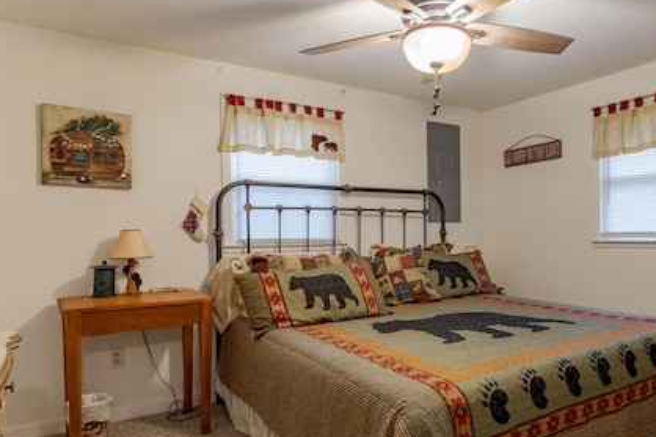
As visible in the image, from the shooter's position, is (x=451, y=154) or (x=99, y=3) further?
(x=451, y=154)

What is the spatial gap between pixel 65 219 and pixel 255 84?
1501 mm

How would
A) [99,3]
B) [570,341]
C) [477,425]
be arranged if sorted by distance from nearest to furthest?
1. [477,425]
2. [570,341]
3. [99,3]

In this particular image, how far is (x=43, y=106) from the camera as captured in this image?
9.71ft

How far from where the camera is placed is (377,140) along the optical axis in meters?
3.93

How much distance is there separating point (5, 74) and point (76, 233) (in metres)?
0.93

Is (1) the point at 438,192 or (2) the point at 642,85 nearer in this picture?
(2) the point at 642,85

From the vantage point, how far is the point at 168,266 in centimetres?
320

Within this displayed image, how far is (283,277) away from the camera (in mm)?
2688

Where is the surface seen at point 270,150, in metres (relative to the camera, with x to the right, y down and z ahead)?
(-0.39, -0.48, 3.47)

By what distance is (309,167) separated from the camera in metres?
3.66

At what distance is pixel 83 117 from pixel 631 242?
373 cm

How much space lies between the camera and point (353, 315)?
2650 mm

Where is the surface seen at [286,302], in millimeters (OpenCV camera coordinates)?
(-214, 464, 2589)

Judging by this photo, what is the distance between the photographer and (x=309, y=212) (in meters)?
3.64

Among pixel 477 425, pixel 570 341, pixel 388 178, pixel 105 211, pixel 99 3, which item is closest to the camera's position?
pixel 477 425

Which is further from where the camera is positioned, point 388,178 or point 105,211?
point 388,178

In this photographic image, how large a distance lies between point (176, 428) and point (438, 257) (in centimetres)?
207

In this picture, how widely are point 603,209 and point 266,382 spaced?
2795 mm

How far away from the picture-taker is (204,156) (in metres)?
3.36

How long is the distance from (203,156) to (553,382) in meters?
2.61

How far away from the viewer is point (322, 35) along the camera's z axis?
111 inches

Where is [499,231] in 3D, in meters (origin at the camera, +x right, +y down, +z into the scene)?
(1.66, 0.13, 4.28)
